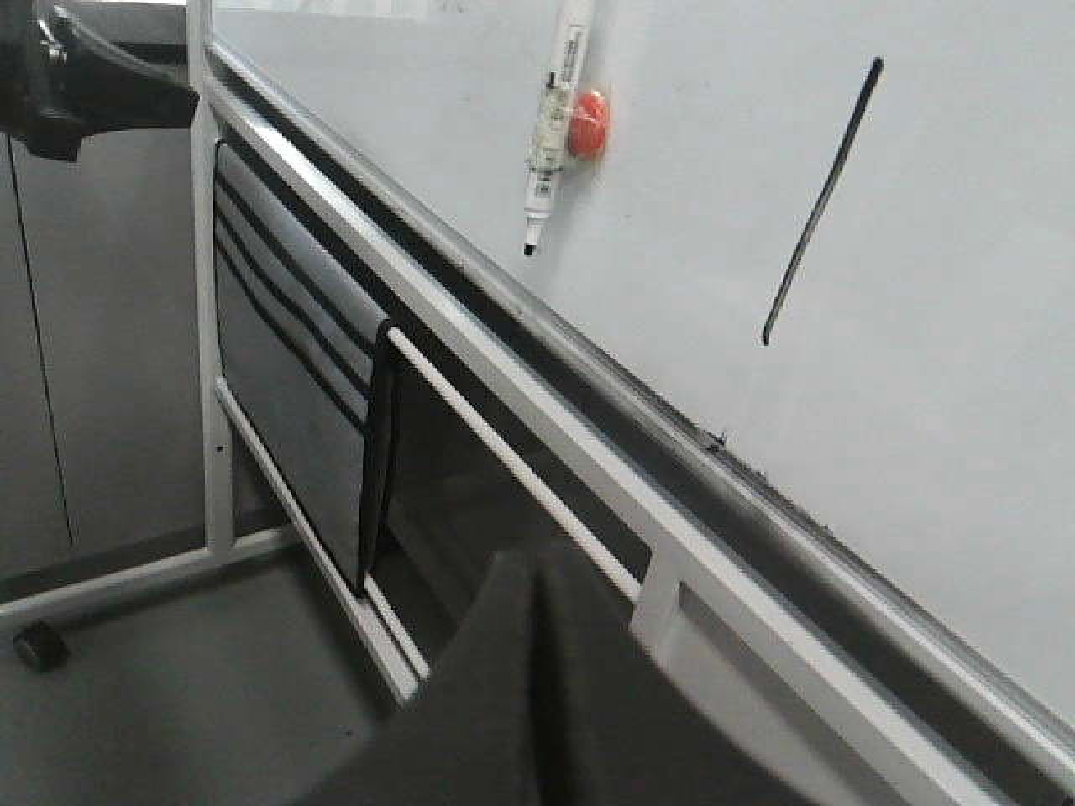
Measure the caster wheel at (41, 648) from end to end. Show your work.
Actual size: about 6.5 cm
Opposite edges: (29, 627), (52, 668)
Size in the image = sqrt((52 - 29)^2 + (668 - 627)^2) = 47 px
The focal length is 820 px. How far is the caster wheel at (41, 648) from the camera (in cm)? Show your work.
Distance = focal length * actual size / size in the image = 820 * 6.5 / 47 = 113.4 cm
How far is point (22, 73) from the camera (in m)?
0.348
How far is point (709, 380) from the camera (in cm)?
34.9
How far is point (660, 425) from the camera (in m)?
0.376
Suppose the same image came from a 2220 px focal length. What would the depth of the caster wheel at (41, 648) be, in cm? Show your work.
Distance = focal length * actual size / size in the image = 2220 * 6.5 / 47 = 307.0 cm
